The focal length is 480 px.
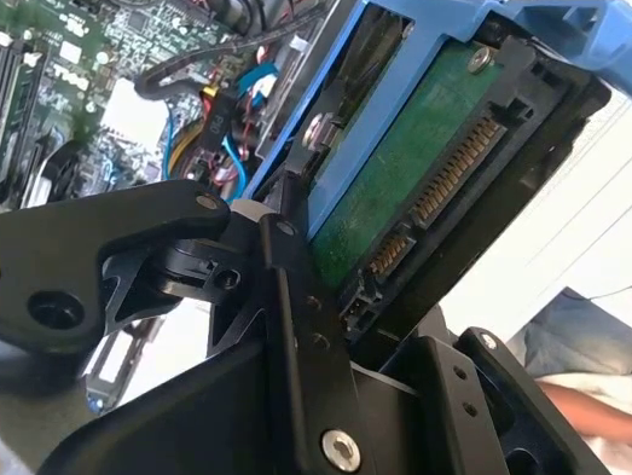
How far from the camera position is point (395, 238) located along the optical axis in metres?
0.106

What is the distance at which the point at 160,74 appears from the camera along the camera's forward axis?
0.216 m

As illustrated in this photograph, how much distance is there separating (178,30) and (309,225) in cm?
27.8

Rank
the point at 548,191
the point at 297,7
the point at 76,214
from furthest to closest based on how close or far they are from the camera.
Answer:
the point at 548,191 → the point at 297,7 → the point at 76,214

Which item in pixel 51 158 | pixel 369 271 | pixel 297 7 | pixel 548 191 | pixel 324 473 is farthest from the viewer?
pixel 548 191

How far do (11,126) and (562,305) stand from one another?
942 mm

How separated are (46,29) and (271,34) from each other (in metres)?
0.210

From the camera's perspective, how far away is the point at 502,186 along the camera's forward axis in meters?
0.093

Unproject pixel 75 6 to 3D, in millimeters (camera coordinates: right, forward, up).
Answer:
(-173, 337, 166)

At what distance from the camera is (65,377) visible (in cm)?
6.6

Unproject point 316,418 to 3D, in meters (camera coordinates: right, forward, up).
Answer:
(0.000, 0.068, -0.026)

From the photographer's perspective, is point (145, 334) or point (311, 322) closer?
point (311, 322)

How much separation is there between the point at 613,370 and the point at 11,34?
3.469 ft

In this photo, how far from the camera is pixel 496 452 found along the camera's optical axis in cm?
8.3

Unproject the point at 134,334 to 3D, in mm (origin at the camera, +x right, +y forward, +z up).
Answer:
(-164, 430, -88)

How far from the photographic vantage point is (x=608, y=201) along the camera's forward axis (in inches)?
17.37

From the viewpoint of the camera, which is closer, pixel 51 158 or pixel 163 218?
pixel 163 218

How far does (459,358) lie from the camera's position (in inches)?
4.07

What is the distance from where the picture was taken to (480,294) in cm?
49.5

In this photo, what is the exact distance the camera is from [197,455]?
0.063m

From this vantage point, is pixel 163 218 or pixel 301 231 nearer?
pixel 163 218

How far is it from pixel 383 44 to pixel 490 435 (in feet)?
0.376

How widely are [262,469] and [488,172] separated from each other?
66 millimetres
